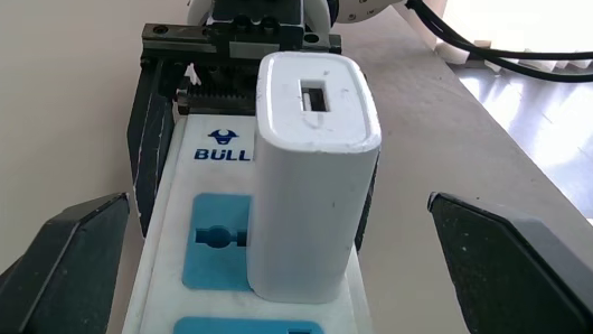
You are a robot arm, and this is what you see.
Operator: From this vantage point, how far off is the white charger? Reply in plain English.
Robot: The z-distance from the camera to the white charger is 3 inches.
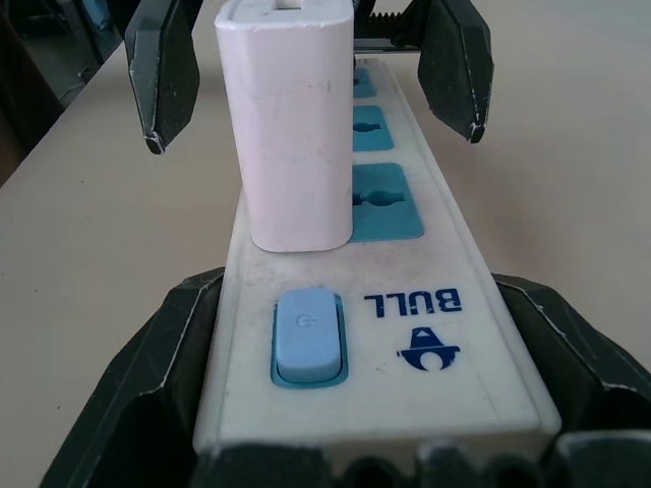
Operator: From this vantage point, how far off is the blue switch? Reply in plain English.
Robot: The z-distance from the camera to the blue switch is 3 inches.
